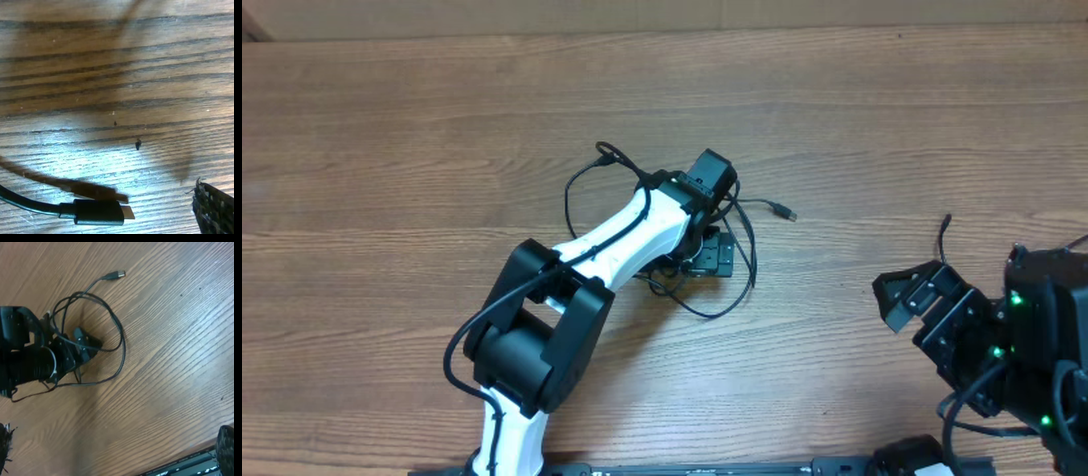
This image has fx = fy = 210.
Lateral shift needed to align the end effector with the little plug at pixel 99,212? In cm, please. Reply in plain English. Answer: 0.4 cm right, roughly.
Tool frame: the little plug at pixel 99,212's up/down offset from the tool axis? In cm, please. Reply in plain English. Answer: Shift 1.0 cm down to line up.
